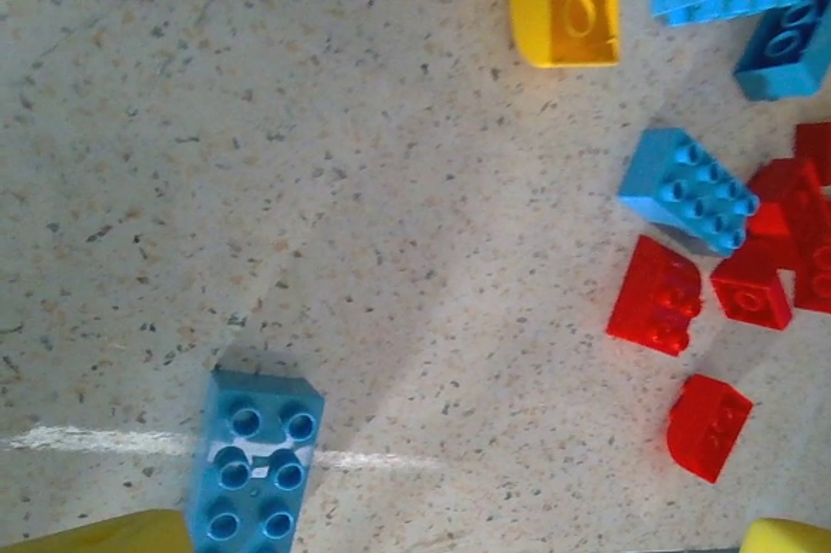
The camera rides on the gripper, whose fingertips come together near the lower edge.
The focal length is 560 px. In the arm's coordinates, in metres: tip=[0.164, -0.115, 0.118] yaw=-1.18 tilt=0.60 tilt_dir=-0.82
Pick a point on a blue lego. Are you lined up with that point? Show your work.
Blue lego: pixel (261, 420)
Where the gripper would land, going straight down: (296, 379)
Error right in the image ≈ -0.014 m
Error up in the image ≈ -0.007 m
Image right, in the arm's axes = (cos(yaw), sin(yaw)) = (cos(-1.18), sin(-1.18)) = (0.381, -0.925)
Image up, in the arm's axes = (-sin(yaw), cos(yaw)) = (0.925, 0.381)
Move = error right * image right + error up * image up = -0.014 * (0.381, -0.925) + (-0.007) * (0.925, 0.381) = (-0.012, 0.010) m
New position = tip + move = (0.164, -0.115) + (-0.012, 0.010) = (0.152, -0.105) m
Distance to move = sqrt((-0.012)^2 + 0.010^2) = 0.016 m
Lined up (within 0.02 m)? 0.016 < 0.02, so yes
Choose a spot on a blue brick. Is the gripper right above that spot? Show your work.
Blue brick: pixel (791, 50)
Where the gripper would land, going straight down: (296, 379)
Error right in the image ≈ 0.218 m
Error up in the image ≈ 0.115 m
Image right, in the arm's axes = (cos(yaw), sin(yaw)) = (cos(-1.18), sin(-1.18)) = (0.381, -0.925)
Image up, in the arm's axes = (-sin(yaw), cos(yaw)) = (0.925, 0.381)
Move = error right * image right + error up * image up = 0.218 * (0.381, -0.925) + 0.115 * (0.925, 0.381) = (0.189, -0.158) m
New position = tip + move = (0.164, -0.115) + (0.189, -0.158) = (0.353, -0.273) m
Distance to move = sqrt(0.189^2 + (-0.158)^2) = 0.246 m
Lined up (within 0.02 m)? 0.246 >= 0.02, so no
